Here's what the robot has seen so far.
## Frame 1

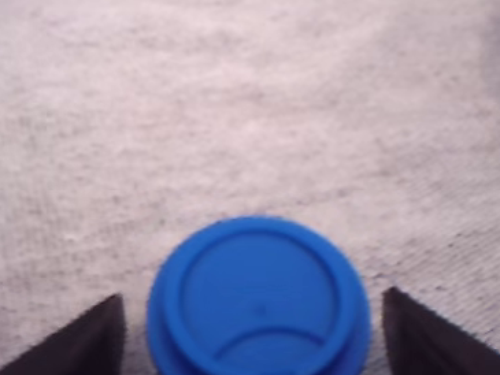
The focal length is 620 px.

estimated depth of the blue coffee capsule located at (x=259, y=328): 9.4 centimeters.
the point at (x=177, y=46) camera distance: 18.8 centimeters.
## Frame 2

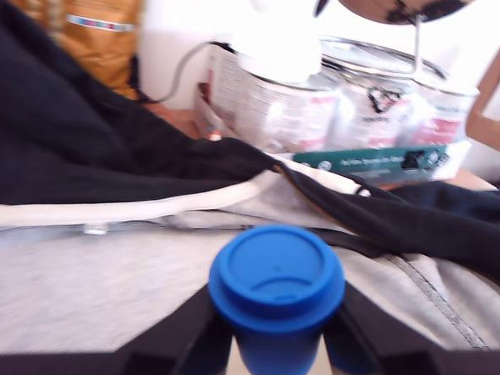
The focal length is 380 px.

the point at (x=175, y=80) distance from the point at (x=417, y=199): 31.1 centimeters.
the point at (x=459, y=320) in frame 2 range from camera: 27.0 centimeters.
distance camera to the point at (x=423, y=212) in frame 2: 31.2 centimeters.
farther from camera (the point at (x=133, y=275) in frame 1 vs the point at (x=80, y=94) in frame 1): The point at (x=80, y=94) in frame 1.
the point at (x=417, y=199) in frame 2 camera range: 38.4 centimeters.
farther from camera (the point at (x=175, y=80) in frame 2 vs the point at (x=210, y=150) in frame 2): The point at (x=175, y=80) in frame 2.
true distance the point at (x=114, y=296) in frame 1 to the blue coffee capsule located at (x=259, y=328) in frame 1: 4.6 centimeters.
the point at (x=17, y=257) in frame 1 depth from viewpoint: 14.1 centimeters.
